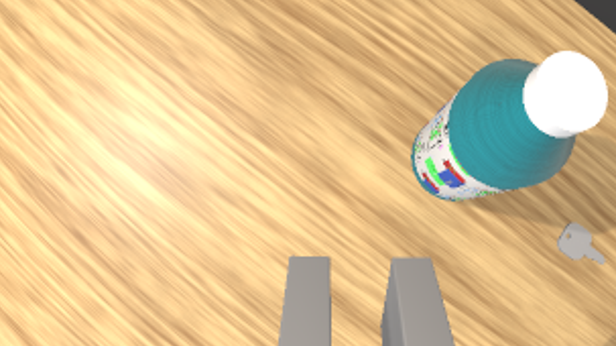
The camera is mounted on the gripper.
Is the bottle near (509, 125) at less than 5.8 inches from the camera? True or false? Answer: False.
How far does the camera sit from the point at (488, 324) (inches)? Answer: 14.0
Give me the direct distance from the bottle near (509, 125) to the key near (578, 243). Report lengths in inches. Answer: 7.9
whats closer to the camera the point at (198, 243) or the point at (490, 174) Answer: point at (490, 174)
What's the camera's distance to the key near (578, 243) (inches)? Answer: 14.0
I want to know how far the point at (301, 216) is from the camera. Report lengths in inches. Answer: 14.5
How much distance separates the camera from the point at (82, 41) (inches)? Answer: 15.2
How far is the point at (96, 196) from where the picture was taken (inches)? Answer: 14.7
